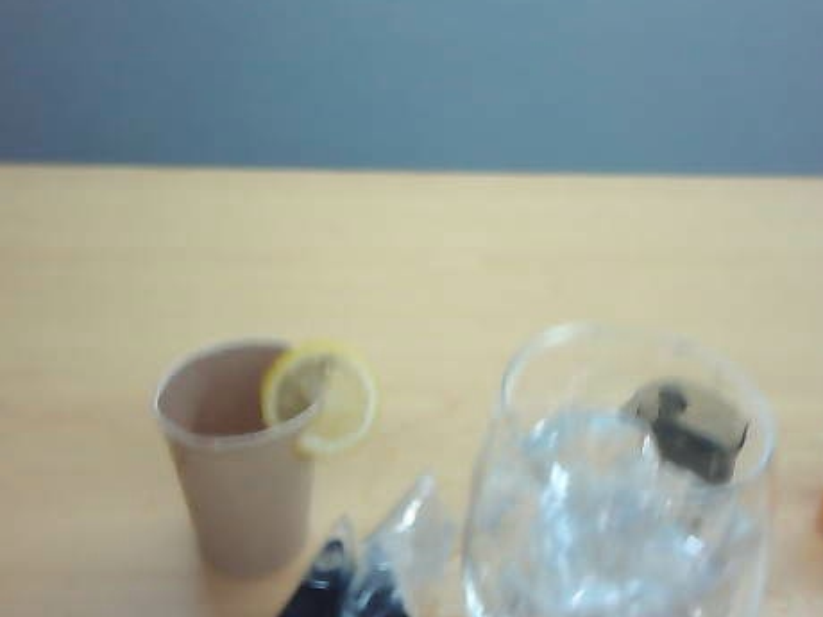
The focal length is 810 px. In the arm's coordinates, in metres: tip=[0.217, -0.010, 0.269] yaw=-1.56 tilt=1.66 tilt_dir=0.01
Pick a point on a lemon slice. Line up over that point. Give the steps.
Lemon slice: pixel (330, 372)
Where the gripper would land: below the picture
Offset right in the picture: about -0.037 m
Offset up in the picture: about 0.233 m
Picture right, in the arm's axes = (cos(yaw), sin(yaw)) = (cos(-1.56), sin(-1.56)) = (0.011, -1.000)
Picture up, in the arm's axes = (-sin(yaw), cos(yaw)) = (1.000, 0.011)
Move = offset right * picture right + offset up * picture up = -0.037 * (0.011, -1.000) + 0.233 * (1.000, 0.011) = (0.233, 0.040) m
Goal = tip + move = (0.217, -0.010) + (0.233, 0.040) = (0.450, 0.030) m
Distance to move = sqrt(0.233^2 + 0.040^2) = 0.236 m
Lined up to begin with (within 0.02 m)? 0.236 >= 0.02, so no
